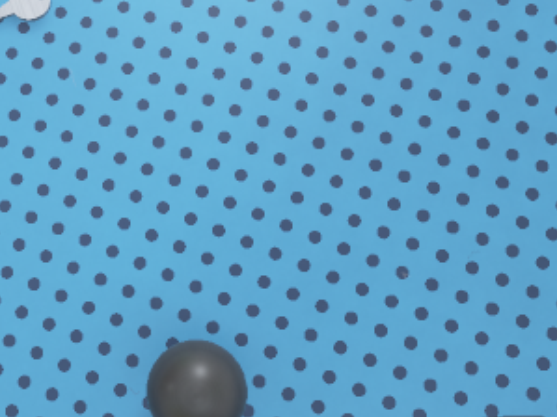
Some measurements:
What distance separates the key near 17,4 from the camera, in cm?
Around 40.5 cm.
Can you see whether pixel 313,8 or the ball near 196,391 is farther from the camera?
Pixel 313,8 is further.
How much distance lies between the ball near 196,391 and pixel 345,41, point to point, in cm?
approx 17.8 cm
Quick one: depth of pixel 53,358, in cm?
It's roughly 39.2 cm from the lens.
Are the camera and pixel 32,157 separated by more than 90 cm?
no
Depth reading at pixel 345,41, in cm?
42.0 cm from the camera.
